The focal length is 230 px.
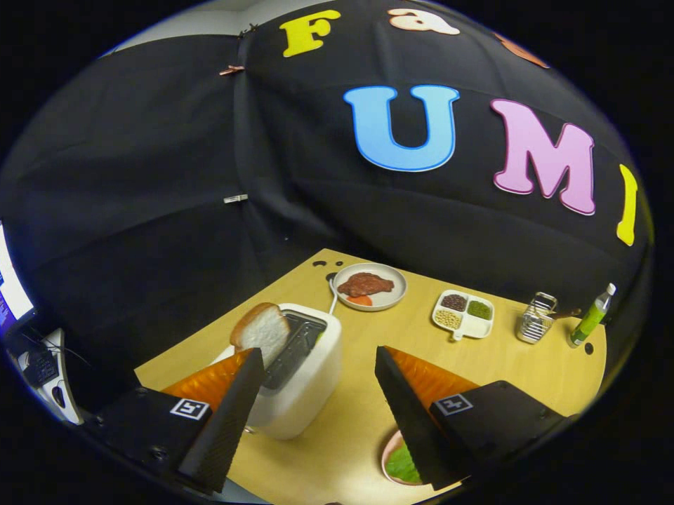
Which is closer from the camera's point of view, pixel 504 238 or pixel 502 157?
pixel 502 157

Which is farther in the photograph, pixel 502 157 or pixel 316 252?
pixel 316 252

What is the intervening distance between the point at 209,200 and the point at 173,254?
26.4 centimetres

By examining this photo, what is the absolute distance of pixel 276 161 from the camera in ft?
2.725

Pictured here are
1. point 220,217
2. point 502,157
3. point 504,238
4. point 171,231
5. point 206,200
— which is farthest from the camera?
point 220,217

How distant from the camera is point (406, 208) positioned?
2.209 feet

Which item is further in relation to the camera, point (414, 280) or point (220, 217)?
point (220, 217)

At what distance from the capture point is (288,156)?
2.626ft

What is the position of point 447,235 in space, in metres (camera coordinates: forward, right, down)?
(0.639, 0.334, -0.062)

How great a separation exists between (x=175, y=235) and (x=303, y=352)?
68.1cm

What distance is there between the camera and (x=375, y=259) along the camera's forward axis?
0.821 metres

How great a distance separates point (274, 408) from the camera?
180 mm

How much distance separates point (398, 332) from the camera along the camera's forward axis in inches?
19.01

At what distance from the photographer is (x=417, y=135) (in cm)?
54.2

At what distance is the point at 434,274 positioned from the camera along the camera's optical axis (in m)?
0.717

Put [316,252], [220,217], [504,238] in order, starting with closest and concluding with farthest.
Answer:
[504,238] < [220,217] < [316,252]

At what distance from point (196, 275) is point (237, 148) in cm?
59.8

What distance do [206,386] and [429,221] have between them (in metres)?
0.692

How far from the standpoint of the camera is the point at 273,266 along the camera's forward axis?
102.7 cm

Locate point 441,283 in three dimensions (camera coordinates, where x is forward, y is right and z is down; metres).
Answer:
(0.660, 0.328, 0.105)

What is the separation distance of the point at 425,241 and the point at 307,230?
464mm

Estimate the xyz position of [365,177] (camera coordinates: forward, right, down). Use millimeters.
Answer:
(696, 93, -273)

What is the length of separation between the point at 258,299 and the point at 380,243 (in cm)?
45.0
